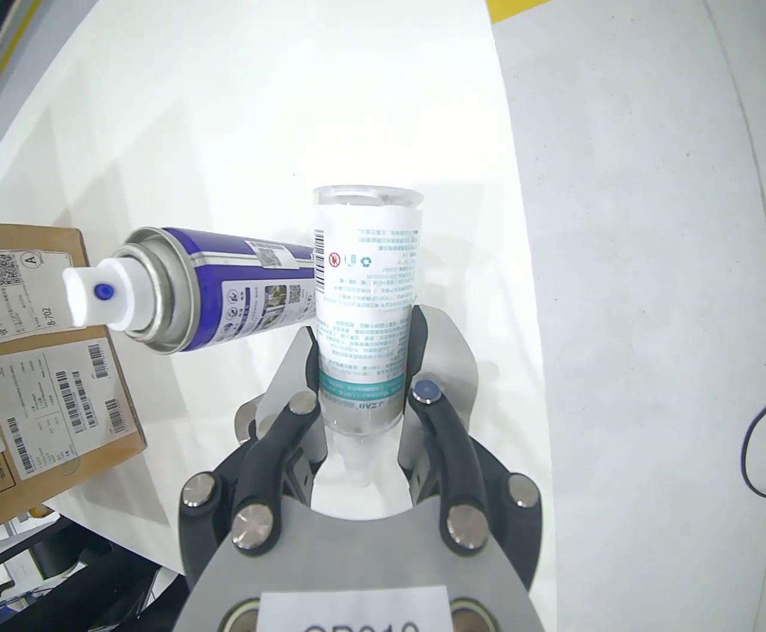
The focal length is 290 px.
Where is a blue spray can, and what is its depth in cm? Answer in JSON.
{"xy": [174, 288], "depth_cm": 8.8}
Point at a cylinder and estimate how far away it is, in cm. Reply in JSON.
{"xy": [368, 229], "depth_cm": 8.5}
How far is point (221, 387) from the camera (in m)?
0.227
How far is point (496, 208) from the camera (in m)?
0.132
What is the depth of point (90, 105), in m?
0.238
